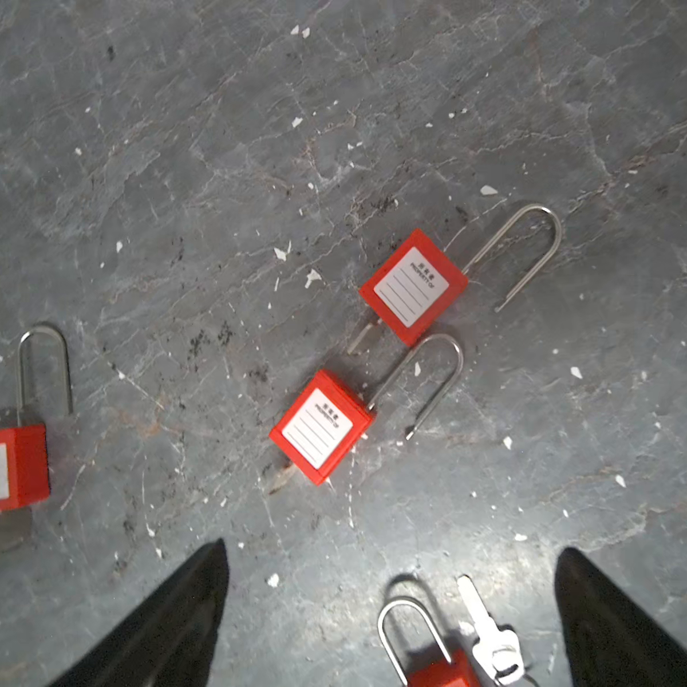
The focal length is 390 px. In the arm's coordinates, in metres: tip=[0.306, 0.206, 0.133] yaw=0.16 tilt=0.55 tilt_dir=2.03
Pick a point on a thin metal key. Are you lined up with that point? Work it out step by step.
Thin metal key: at (496, 650)
Spot straight below the gripper: (424, 452)
Error right in the image ≈ 0.039 m
Error up in the image ≈ -0.097 m
Image right, in the arm's axes = (cos(yaw), sin(yaw)) = (cos(0.16), sin(0.16)) = (0.987, 0.159)
Image up, in the arm's axes = (-sin(yaw), cos(yaw)) = (-0.159, 0.987)
Move = error right × image right + error up × image up = 0.039 × (0.987, 0.159) + (-0.097) × (-0.159, 0.987) = (0.054, -0.090) m
New position = tip + move = (0.306, 0.206) + (0.054, -0.090) = (0.360, 0.116) m
Distance to move = √(0.054² + (-0.090)²) = 0.105 m
Lined up (within 0.02 m)? 0.105 ≥ 0.02, so no
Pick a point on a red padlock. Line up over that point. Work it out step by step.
Red padlock: at (4, 454)
Spot straight below the gripper: (424, 452)
Error right in the image ≈ -0.253 m
Error up in the image ≈ -0.006 m
Image right, in the arm's axes = (cos(yaw), sin(yaw)) = (cos(0.16), sin(0.16)) = (0.987, 0.159)
Image up, in the arm's axes = (-sin(yaw), cos(yaw)) = (-0.159, 0.987)
Move = error right × image right + error up × image up = -0.253 × (0.987, 0.159) + (-0.006) × (-0.159, 0.987) = (-0.249, -0.046) m
New position = tip + move = (0.306, 0.206) + (-0.249, -0.046) = (0.057, 0.160) m
Distance to move = √((-0.249)² + (-0.046)²) = 0.253 m
Lined up before the move (within 0.02 m)? 0.253 ≥ 0.02, so no
